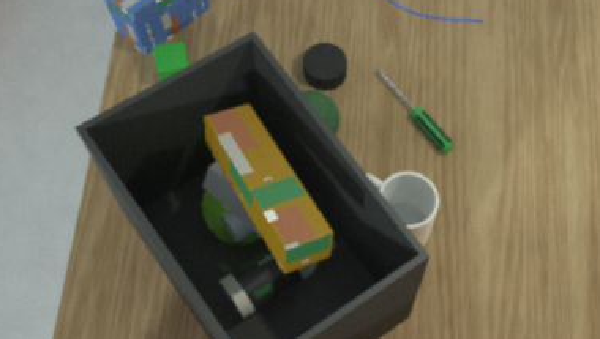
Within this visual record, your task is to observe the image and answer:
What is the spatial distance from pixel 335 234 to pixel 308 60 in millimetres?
232

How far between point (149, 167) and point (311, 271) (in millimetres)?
215

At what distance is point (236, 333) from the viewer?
38.94 inches

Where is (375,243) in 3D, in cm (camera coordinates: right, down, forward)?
(8.0, 8.0, 91.6)

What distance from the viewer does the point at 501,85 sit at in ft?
3.684

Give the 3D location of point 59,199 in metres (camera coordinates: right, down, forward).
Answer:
(-0.516, 0.068, 1.959)

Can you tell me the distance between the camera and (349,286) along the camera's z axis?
39.70 inches

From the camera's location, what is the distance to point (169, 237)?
104.1 cm

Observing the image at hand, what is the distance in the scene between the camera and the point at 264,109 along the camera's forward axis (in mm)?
1020

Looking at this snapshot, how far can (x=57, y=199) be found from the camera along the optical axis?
6.428 ft

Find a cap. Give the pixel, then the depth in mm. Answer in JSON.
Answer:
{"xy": [324, 67], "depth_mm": 1107}

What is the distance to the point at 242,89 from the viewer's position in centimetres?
96.9

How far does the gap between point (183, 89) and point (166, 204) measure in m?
0.205

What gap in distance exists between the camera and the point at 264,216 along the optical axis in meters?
0.809
